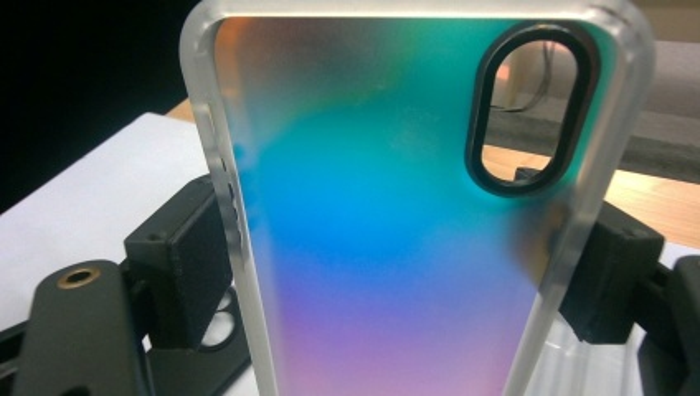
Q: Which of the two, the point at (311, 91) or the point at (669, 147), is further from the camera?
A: The point at (669, 147).
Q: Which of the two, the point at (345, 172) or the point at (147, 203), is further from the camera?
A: The point at (147, 203).
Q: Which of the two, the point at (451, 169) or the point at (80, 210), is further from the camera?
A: The point at (80, 210).
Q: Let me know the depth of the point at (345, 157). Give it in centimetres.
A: 7.4 cm.
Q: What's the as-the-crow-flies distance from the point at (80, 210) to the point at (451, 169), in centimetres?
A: 53.3 cm.
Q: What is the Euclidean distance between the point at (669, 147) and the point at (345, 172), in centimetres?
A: 162.2 cm.
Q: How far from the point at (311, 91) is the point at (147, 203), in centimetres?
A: 44.8 cm.
